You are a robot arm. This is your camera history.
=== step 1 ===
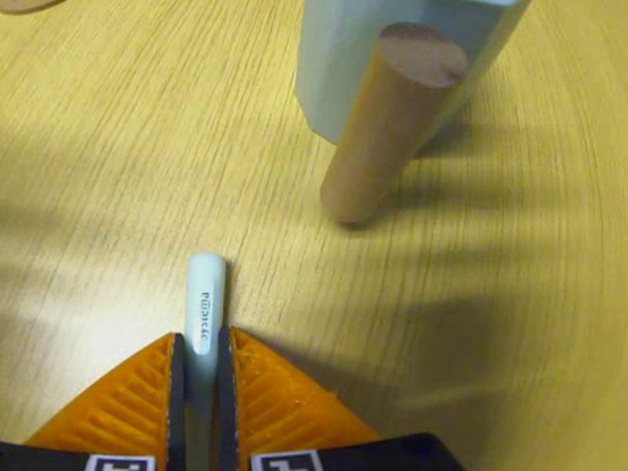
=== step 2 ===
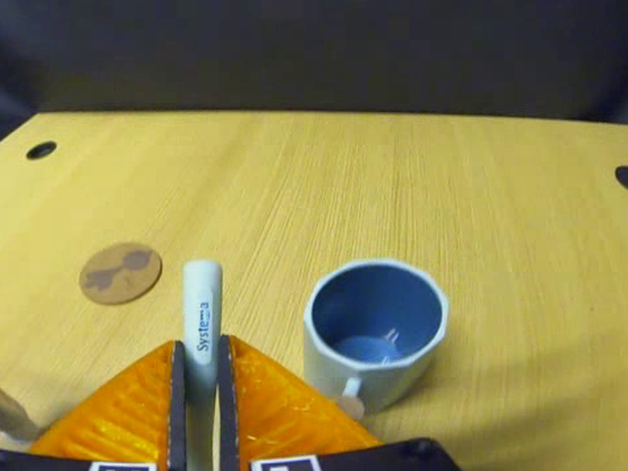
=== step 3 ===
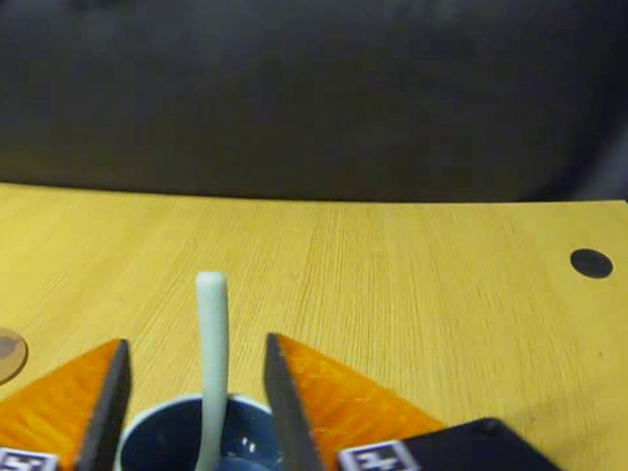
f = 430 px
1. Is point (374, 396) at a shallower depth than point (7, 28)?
yes
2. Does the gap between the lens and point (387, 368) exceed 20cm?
yes
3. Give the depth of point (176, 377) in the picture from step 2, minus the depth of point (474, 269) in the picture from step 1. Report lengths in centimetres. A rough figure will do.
-8cm
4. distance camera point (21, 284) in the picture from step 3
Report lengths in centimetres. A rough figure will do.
36cm
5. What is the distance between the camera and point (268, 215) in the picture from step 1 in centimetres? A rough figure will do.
19cm
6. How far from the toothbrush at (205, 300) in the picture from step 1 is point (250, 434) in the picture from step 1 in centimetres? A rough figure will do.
7cm
